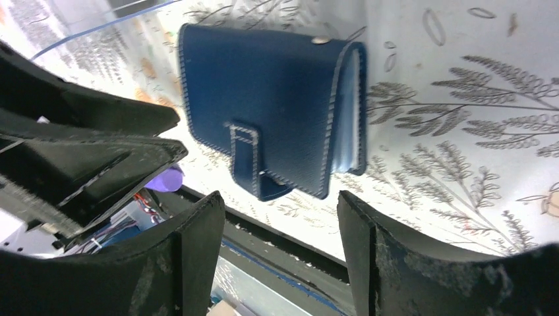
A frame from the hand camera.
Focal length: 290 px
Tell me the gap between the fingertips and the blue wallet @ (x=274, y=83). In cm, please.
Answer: 5.7 centimetres
